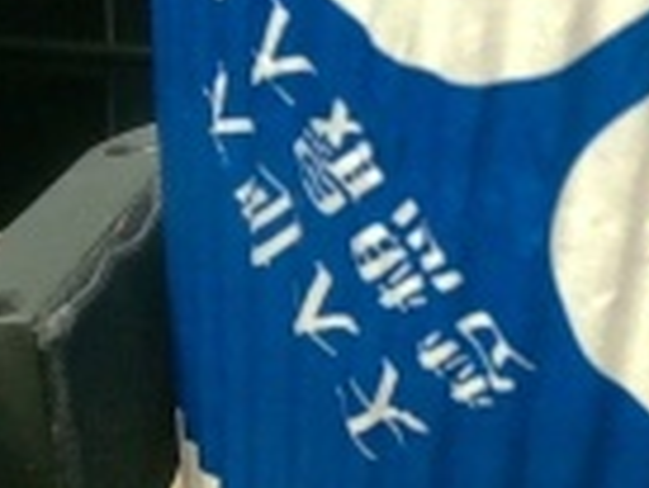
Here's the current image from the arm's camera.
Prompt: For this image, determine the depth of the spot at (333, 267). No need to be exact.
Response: Maybe 2 in.

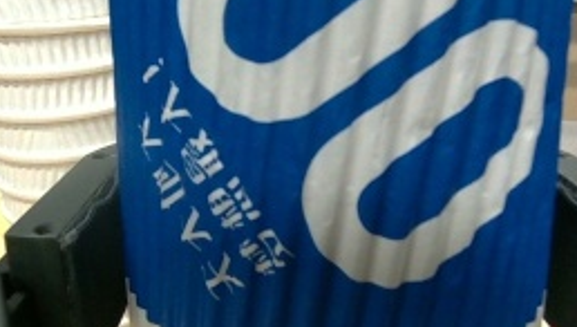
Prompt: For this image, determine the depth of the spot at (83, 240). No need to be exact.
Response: Maybe 3 in.

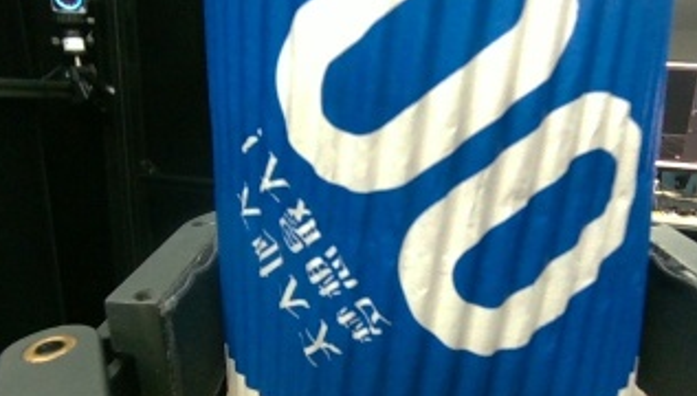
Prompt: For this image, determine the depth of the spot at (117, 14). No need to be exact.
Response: Maybe 47 in.

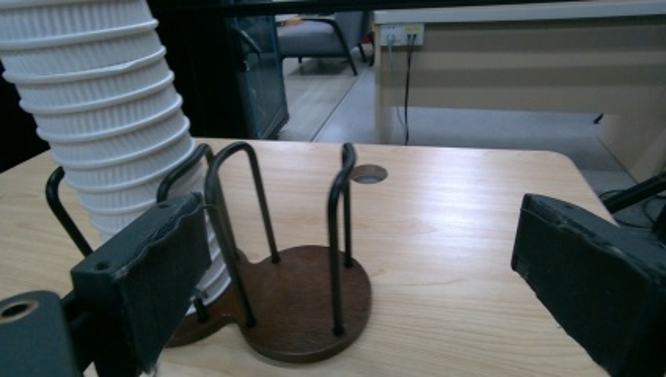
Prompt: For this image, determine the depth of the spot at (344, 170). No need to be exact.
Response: Maybe 7 in.

